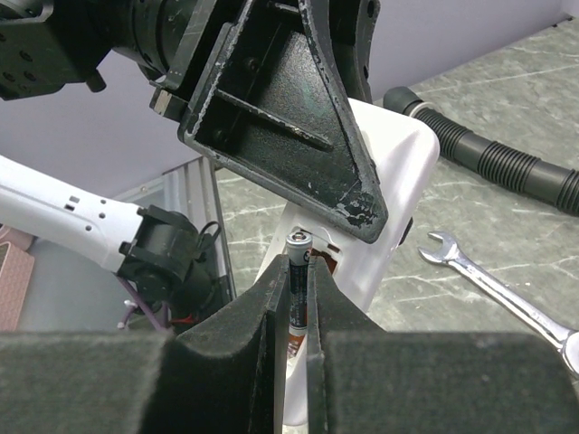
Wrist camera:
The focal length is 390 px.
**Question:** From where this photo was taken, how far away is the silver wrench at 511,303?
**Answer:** In camera coordinates, the silver wrench at 511,303 has a depth of 0.396 m.

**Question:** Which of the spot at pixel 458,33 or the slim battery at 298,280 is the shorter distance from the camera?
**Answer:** Looking at the spot at pixel 458,33 and the slim battery at 298,280, the camera sits closer to the slim battery at 298,280.

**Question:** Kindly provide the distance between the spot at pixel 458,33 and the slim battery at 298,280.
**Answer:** The distance of the spot at pixel 458,33 from the slim battery at 298,280 is about 0.705 m.

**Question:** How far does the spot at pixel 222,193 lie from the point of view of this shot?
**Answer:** The spot at pixel 222,193 sits 0.662 m from the camera.

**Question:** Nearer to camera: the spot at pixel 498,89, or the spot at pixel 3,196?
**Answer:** Looking at the spot at pixel 498,89 and the spot at pixel 3,196, what sits nearer the lens is the spot at pixel 3,196.

